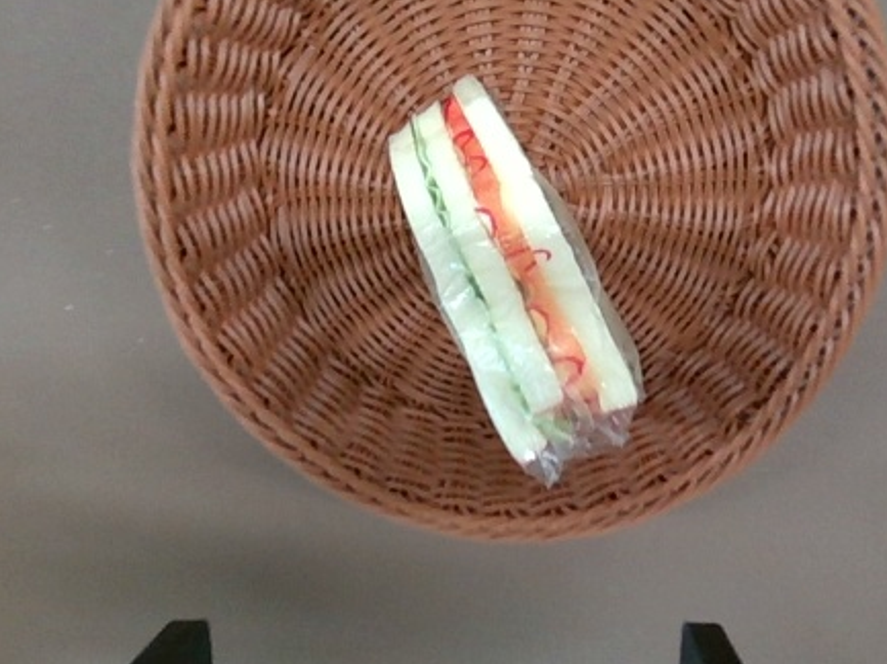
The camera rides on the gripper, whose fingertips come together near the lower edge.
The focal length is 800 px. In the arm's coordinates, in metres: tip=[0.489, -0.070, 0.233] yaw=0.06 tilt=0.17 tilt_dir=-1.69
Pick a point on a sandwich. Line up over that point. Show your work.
Sandwich: pixel (511, 306)
Where the gripper would land: (497, 335)
Error right in the image ≈ 0.009 m
Error up in the image ≈ 0.039 m
Image right, in the arm's axes = (cos(yaw), sin(yaw)) = (cos(0.06), sin(0.06)) = (0.998, 0.060)
Image up, in the arm's axes = (-sin(yaw), cos(yaw)) = (-0.060, 0.998)
Move = error right * image right + error up * image up = 0.009 * (0.998, 0.060) + 0.039 * (-0.060, 0.998) = (0.007, 0.039) m
Goal = tip + move = (0.489, -0.070) + (0.007, 0.039) = (0.496, -0.031) m
Length of the move = sqrt(0.007^2 + 0.039^2) = 0.040 m
Lined up before moving (within 0.02 m)? 0.040 >= 0.02, so no
